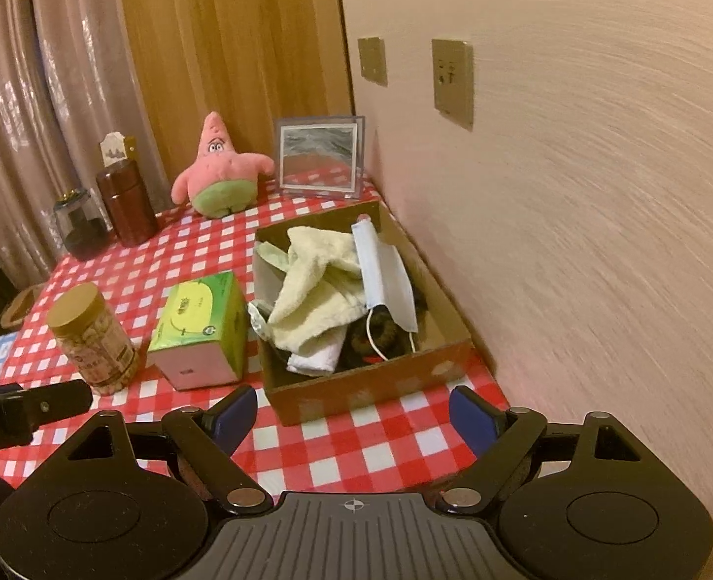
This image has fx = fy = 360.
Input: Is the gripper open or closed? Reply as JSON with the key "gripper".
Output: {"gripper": "open"}
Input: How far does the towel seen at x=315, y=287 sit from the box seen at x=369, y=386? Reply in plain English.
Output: Going straight from the box seen at x=369, y=386 to the towel seen at x=315, y=287 covers 13.5 centimetres.
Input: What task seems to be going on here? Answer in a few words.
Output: sorting items on a table
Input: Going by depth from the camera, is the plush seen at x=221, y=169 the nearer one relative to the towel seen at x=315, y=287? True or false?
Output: false
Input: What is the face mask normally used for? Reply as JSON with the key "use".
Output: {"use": "covering the nose and mouth"}
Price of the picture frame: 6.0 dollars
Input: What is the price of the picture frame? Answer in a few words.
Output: 6.0 dollars
